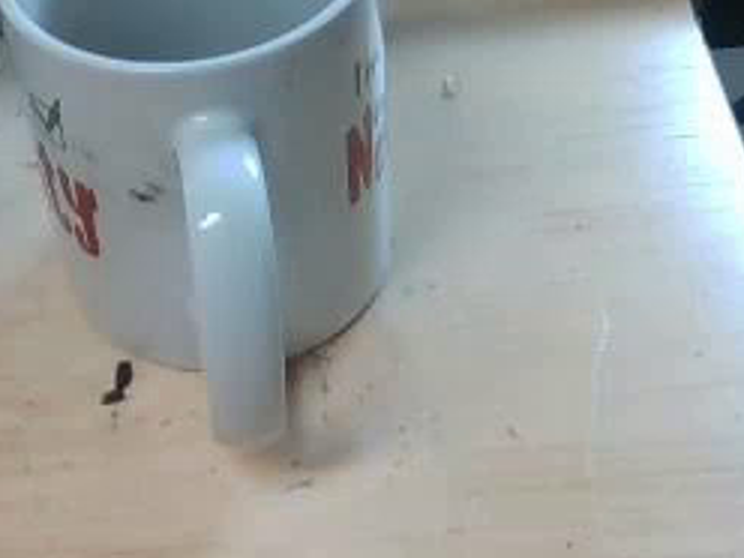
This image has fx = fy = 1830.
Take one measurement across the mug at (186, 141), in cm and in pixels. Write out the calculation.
Physical size ≈ 7.7 cm
Edges: (38, 148), (385, 134)
Size in the image = √((385 - 38)² + (148 - 134)²) = 347 px
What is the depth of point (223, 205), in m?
0.35
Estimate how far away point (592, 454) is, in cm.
41.3
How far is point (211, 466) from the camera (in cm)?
41.8
